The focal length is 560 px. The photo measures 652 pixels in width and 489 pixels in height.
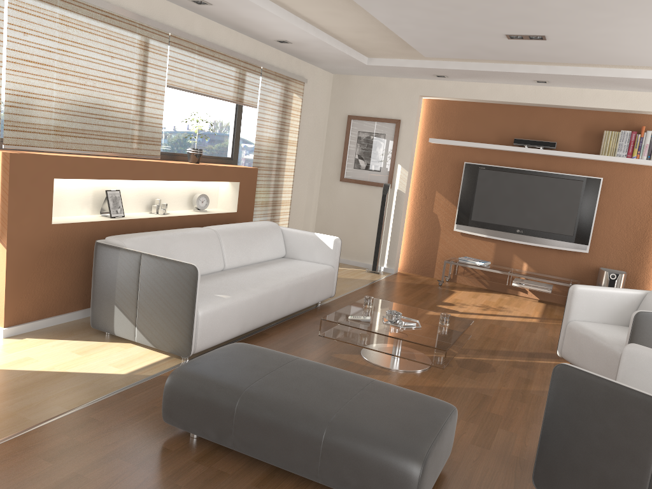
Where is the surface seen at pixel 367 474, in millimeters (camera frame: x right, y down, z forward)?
(164, 917, 2256)

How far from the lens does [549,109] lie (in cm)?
672

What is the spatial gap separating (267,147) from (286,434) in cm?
444

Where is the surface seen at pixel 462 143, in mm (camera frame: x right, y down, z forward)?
(1693, -1251, 6999)

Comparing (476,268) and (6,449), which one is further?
(476,268)

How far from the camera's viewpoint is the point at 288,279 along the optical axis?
469cm

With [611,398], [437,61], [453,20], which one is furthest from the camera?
[437,61]

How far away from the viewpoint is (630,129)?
639 cm

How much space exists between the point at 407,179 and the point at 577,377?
16.7 feet

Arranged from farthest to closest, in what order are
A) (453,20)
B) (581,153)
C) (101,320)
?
(581,153), (453,20), (101,320)

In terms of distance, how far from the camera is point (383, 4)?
13.0ft

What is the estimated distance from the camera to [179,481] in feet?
7.82

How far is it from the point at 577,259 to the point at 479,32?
11.4ft

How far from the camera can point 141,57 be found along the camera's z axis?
4455 millimetres

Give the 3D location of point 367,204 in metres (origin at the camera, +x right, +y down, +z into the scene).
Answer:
(0.56, -0.54, 7.55)

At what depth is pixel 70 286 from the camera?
4122 millimetres

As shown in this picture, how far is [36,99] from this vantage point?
3704 millimetres

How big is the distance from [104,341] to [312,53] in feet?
12.9

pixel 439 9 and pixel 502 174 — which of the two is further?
pixel 502 174

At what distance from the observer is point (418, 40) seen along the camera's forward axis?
4.94 m

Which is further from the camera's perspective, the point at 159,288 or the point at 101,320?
the point at 101,320

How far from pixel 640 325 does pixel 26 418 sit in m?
3.71

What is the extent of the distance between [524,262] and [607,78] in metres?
2.35
